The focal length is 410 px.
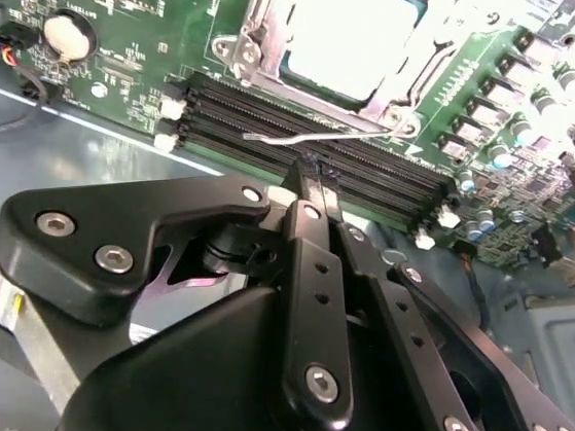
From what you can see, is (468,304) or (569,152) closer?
(569,152)

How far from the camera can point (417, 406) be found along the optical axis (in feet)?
0.22

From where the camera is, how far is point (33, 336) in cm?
6.8

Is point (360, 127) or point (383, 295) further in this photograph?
point (360, 127)

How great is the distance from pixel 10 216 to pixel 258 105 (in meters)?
0.14

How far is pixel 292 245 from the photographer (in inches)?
3.82

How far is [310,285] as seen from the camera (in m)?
0.08

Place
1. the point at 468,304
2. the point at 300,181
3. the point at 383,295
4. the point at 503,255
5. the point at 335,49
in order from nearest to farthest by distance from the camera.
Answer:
the point at 383,295 → the point at 300,181 → the point at 335,49 → the point at 468,304 → the point at 503,255

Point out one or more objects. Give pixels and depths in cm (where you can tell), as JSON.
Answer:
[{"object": "silvery cpu cover", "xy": [259, 28], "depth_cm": 16.4}, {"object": "thin wire locking lever", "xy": [336, 136]}]

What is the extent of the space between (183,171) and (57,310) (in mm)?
150

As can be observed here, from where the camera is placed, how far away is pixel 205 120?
0.20 m

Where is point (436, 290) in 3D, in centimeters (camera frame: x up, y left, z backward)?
(-2.1, -4.2, -11.7)

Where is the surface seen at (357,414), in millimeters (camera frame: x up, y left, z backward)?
(-33, -12, -69)

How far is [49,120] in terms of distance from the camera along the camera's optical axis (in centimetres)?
19.9

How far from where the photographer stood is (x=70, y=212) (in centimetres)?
7.5

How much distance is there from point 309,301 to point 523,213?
190mm

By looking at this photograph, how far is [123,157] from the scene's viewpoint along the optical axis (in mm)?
203

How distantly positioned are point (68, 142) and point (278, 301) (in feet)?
0.53
